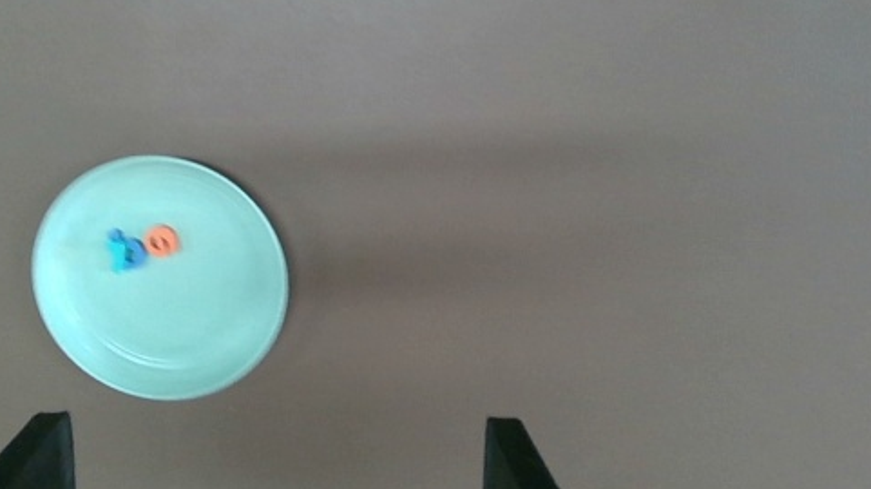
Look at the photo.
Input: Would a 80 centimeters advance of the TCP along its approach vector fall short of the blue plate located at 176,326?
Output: no
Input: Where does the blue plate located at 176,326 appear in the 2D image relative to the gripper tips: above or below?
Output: above
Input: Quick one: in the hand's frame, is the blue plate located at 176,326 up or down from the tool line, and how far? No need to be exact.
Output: down by 11 centimeters
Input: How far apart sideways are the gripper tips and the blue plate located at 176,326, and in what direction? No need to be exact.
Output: left by 11 centimeters
